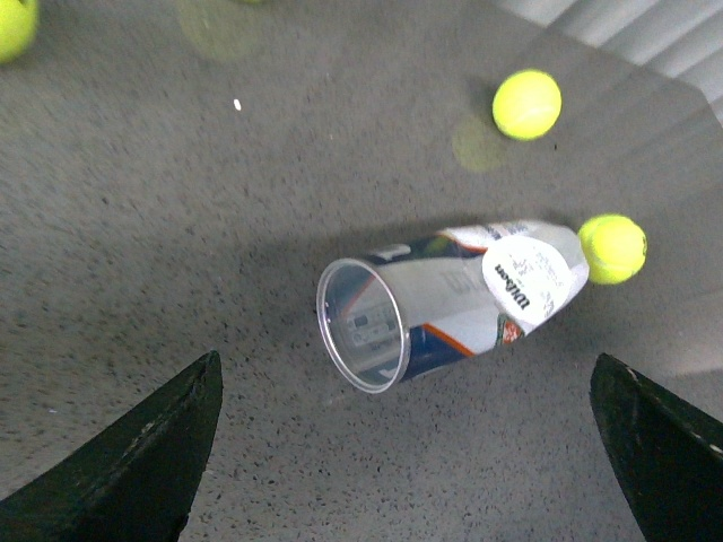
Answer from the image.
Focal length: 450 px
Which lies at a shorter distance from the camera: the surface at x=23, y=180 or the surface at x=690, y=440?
the surface at x=690, y=440
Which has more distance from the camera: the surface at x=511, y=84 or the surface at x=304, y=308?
the surface at x=511, y=84
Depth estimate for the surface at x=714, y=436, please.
7.3 cm
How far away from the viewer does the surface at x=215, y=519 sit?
21.9 cm
